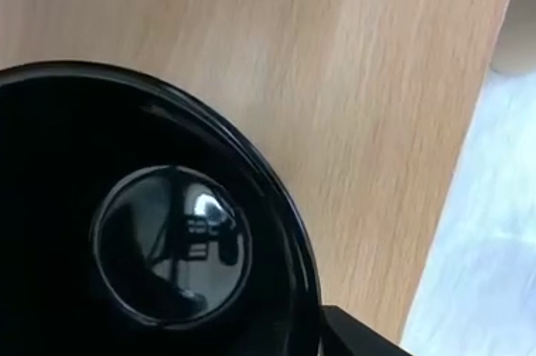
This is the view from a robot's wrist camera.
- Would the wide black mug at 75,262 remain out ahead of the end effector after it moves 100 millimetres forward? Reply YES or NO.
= NO
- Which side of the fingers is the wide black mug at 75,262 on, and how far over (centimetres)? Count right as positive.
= -8.4
